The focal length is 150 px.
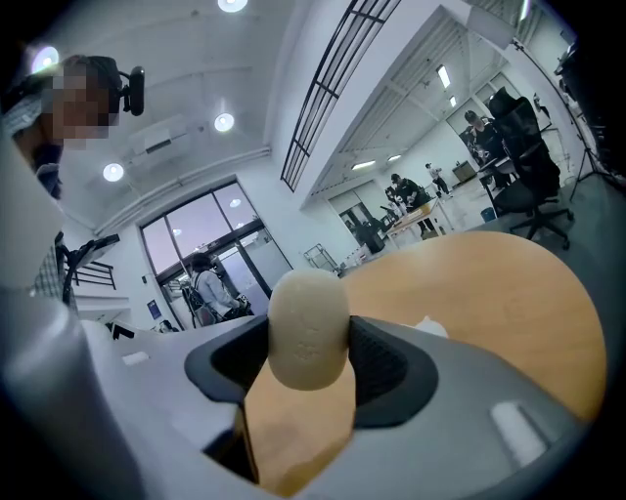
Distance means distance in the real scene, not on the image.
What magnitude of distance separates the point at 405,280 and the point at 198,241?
412.7cm

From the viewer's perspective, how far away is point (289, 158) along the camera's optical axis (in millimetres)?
3358

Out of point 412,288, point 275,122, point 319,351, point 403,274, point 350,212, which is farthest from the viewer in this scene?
point 350,212

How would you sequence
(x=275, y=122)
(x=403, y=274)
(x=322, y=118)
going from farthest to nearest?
(x=275, y=122)
(x=322, y=118)
(x=403, y=274)

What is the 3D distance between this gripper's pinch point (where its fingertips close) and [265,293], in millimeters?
3661

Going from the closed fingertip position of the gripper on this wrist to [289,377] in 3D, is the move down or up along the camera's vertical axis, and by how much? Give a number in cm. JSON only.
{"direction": "down", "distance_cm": 3.7}

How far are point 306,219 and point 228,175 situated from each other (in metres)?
2.505

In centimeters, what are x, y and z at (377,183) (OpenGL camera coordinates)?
(243.7, 236.2, -498.8)

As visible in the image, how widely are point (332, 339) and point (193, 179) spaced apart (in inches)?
180.33

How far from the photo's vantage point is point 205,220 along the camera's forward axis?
329.8 centimetres

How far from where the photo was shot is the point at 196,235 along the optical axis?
10.254 ft

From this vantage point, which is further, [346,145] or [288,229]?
[288,229]

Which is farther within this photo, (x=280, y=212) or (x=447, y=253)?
(x=280, y=212)

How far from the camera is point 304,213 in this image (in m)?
4.017

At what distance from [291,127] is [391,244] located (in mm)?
3817

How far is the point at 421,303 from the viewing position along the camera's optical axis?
24.9 centimetres

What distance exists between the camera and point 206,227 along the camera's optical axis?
10.740 feet

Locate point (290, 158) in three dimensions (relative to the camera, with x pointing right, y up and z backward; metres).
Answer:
(-0.516, 2.182, -3.330)

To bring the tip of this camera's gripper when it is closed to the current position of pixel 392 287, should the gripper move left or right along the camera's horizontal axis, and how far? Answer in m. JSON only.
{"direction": "right", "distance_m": 0.241}

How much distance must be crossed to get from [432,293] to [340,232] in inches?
159.20

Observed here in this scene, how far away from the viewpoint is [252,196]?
11.940ft

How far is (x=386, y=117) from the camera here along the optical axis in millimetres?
2102

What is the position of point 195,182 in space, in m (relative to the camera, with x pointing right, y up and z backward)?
(-3.061, 1.687, -3.091)

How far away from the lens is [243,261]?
11.248 feet

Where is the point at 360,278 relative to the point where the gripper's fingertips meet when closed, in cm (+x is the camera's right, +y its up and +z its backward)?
(22.5, -9.3, -52.5)

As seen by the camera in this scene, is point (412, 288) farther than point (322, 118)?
No

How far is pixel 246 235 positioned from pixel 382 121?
157.23 inches
